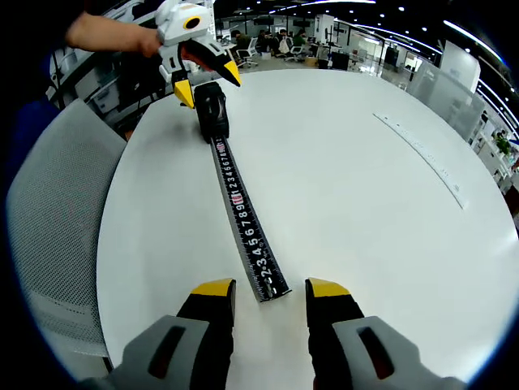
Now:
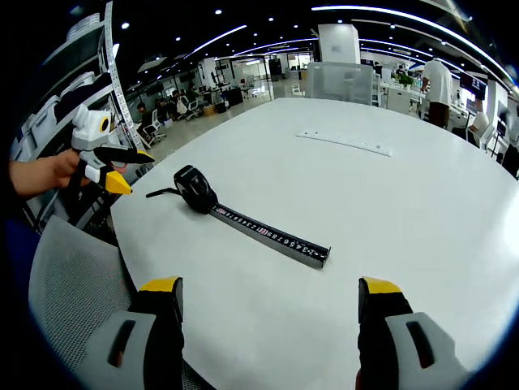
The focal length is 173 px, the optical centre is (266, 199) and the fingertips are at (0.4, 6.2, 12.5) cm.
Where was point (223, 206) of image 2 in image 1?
[227, 144]
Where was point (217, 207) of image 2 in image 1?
[221, 142]
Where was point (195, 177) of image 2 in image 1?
[212, 96]
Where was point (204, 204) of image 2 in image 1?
[208, 130]
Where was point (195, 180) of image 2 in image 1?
[207, 99]
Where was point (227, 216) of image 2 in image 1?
[220, 156]
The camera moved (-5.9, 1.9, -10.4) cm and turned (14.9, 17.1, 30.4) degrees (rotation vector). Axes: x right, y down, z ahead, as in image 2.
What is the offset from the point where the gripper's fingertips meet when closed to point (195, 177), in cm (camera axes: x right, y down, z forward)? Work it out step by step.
Match in image 1: (212, 96)
Lens distortion: too large to triangulate
Estimated depth ~ 29.9 cm
Right of the camera ~ -13.3 cm
Down from the camera ~ -4.1 cm
From the fingertips = (right, down, depth) - fingertips = (-13.3, -4.1, 29.9) - (0.4, 6.2, 12.5) = (-13.7, -10.3, 17.4) cm
If I closed now, would that point be between the fingertips? no
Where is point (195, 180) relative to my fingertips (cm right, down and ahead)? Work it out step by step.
Match in image 1: (207, 99)
Lens distortion: too large to triangulate
Estimated depth ~ 29.9 cm
Right of the camera ~ -13.1 cm
Down from the camera ~ -3.4 cm
From the fingertips = (right, down, depth) - fingertips = (-13.1, -3.4, 29.9) - (0.4, 6.2, 12.5) = (-13.5, -9.6, 17.4) cm
If I closed now, would that point be between the fingertips? no
